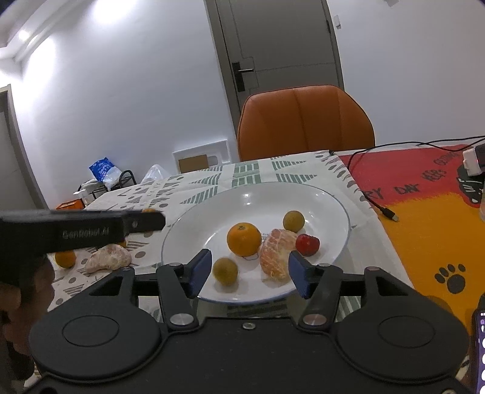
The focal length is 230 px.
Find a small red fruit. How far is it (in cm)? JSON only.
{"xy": [308, 245], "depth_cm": 22.4}
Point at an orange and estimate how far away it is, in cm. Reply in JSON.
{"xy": [65, 258], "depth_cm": 28.8}
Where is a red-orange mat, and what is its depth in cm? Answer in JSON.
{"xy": [430, 218], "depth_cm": 24.1}
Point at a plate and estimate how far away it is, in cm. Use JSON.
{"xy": [303, 194], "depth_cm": 29.8}
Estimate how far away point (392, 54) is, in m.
0.745
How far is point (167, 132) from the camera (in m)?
1.745
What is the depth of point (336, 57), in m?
1.389
